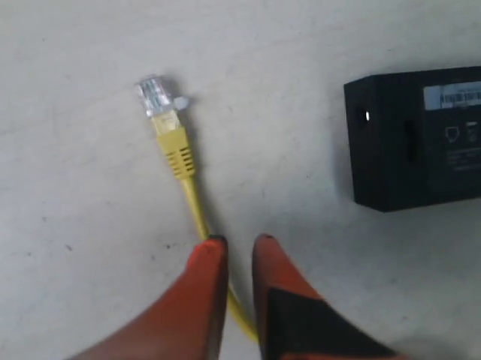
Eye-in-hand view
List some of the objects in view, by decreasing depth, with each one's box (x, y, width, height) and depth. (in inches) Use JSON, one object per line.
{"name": "yellow ethernet cable", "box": [139, 76, 119, 265], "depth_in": 5.7}
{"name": "black box", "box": [344, 67, 137, 145], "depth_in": 5.4}

